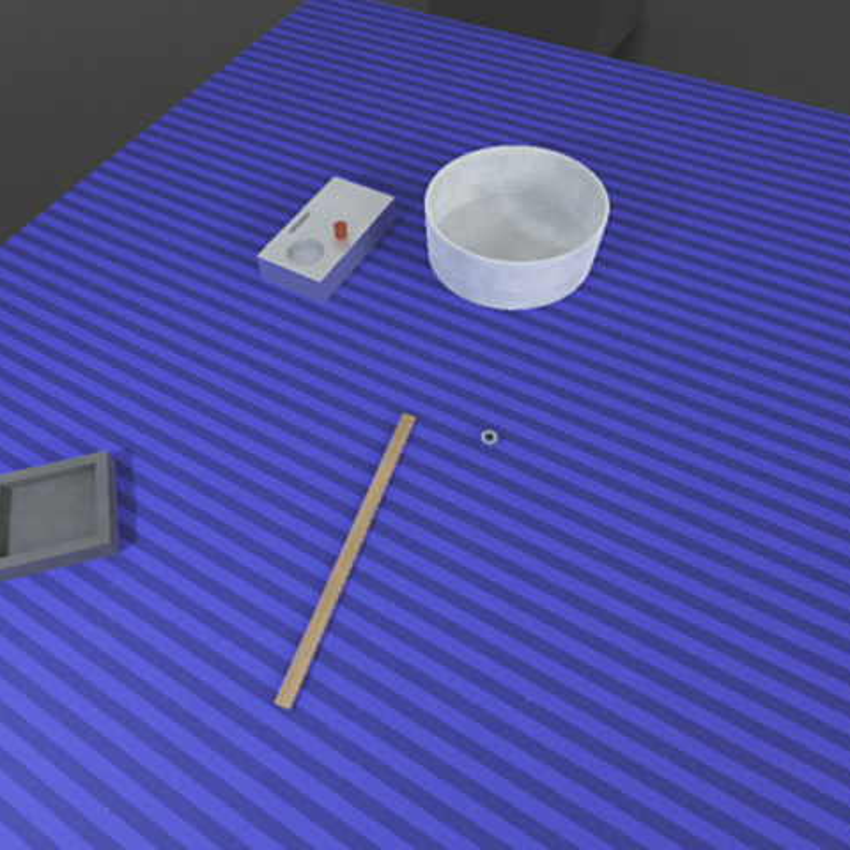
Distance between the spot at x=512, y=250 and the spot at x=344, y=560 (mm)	287 mm
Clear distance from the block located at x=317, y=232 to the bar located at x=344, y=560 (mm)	122 mm
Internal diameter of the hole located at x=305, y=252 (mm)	29 mm
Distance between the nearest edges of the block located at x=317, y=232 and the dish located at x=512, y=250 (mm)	33 mm
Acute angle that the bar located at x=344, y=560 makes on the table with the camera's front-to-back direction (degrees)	19°
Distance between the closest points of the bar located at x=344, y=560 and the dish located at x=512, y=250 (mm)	115 mm
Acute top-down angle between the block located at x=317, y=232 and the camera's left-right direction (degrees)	61°
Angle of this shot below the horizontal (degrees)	56°
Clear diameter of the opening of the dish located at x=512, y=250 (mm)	130 mm
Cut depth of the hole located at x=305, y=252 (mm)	10 mm
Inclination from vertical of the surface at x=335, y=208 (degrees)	90°
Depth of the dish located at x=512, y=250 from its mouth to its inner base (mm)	43 mm
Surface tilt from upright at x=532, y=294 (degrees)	4°
